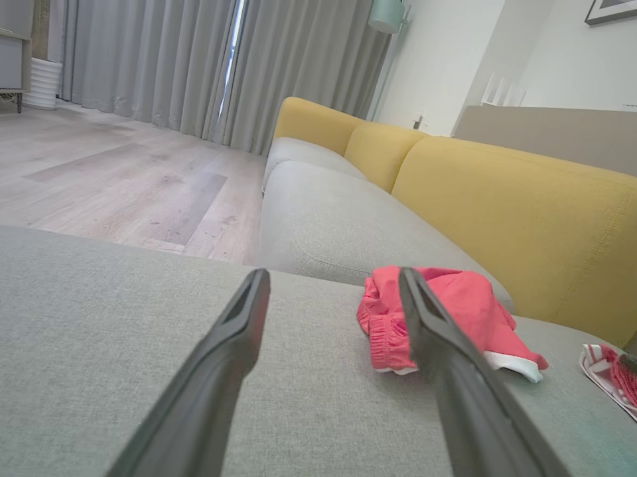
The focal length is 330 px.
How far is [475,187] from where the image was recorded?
1047 mm

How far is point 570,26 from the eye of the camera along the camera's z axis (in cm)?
146.3

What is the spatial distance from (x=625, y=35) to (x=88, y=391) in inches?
74.73

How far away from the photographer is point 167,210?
57.64 inches

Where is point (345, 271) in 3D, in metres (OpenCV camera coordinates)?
(0.051, 0.063, 0.603)

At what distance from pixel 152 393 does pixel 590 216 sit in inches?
33.35

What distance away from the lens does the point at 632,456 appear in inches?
10.27

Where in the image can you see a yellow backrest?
[537,219]

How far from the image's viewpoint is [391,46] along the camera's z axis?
3306 mm

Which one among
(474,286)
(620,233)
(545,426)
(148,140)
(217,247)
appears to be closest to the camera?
(545,426)

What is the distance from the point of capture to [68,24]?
2.892 meters

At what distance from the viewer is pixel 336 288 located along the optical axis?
434mm

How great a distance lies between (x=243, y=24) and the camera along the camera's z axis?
3.160m

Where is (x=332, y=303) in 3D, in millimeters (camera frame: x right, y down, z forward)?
(16, 77, 377)

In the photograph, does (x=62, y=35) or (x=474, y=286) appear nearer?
(x=474, y=286)

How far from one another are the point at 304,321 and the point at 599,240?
692 mm

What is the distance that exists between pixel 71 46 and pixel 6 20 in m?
0.744

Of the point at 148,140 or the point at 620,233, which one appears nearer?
the point at 620,233
